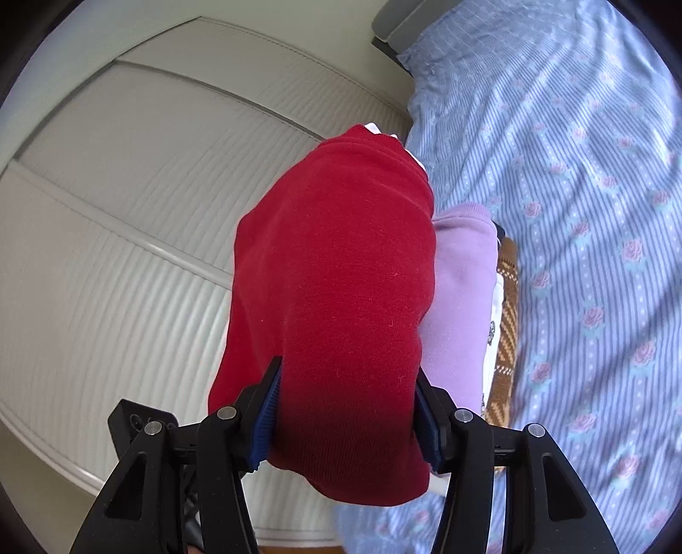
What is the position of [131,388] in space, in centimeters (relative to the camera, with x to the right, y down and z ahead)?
(-63.8, 28.5, 55.2)

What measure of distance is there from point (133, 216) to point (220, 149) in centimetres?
46.0

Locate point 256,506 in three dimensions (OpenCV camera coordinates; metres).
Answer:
(-0.270, 0.649, 0.567)

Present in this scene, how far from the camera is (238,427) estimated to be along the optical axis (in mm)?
71

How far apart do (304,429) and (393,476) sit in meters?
0.041

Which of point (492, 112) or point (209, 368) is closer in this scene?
point (492, 112)

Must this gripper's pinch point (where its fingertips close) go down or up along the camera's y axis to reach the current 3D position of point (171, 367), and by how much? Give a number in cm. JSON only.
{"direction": "down", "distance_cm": 18.8}

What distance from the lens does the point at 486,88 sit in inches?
17.13

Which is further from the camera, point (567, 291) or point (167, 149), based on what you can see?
point (167, 149)

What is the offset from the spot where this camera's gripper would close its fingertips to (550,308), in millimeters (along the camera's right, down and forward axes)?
(205, -21, 74)

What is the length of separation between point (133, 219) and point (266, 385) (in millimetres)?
952

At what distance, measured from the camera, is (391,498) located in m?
0.089

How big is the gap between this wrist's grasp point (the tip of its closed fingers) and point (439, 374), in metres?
0.053

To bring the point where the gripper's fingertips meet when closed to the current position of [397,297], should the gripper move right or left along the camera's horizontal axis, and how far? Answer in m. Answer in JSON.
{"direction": "right", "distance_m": 0.020}

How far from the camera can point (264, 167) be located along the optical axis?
0.984 meters

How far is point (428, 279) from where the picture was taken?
0.116 meters

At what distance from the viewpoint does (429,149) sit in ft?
1.896

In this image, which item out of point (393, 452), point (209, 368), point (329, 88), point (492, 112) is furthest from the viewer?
point (329, 88)

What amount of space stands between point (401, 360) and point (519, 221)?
0.305 m

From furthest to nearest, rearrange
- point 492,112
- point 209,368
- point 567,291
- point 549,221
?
point 209,368, point 492,112, point 549,221, point 567,291

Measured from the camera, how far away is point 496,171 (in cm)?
34.1

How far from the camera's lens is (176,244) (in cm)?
73.9

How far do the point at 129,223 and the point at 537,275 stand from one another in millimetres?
1067

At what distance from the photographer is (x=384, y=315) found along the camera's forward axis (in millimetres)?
99

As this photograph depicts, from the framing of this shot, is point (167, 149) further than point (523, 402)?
Yes

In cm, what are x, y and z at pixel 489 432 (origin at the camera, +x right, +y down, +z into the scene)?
(4.5, 4.4, 6.5)
